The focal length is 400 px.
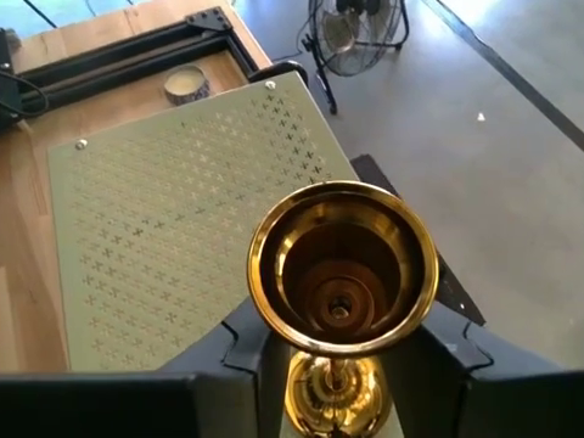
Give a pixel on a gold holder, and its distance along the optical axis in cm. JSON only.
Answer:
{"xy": [342, 274], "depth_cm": 9.5}

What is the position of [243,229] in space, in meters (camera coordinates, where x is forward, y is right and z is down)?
(0.291, -0.035, 0.008)

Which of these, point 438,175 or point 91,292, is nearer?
point 91,292

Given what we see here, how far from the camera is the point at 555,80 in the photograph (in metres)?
1.710

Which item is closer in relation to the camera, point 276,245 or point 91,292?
point 276,245

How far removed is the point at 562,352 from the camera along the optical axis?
115.7 centimetres

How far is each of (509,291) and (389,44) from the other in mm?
1186

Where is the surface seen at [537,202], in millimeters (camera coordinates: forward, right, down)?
(1412, 898, -60)

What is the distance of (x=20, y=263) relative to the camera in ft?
1.489

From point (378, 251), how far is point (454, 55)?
2045mm

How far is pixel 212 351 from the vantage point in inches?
2.51

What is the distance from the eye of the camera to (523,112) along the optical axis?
1.630 metres

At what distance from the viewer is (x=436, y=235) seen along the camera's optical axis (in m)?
1.366

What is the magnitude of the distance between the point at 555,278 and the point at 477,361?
148.5 centimetres

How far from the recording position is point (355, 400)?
0.715 ft

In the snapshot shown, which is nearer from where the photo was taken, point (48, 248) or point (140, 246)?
point (140, 246)

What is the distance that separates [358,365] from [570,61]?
7.027ft

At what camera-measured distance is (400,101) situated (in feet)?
5.557
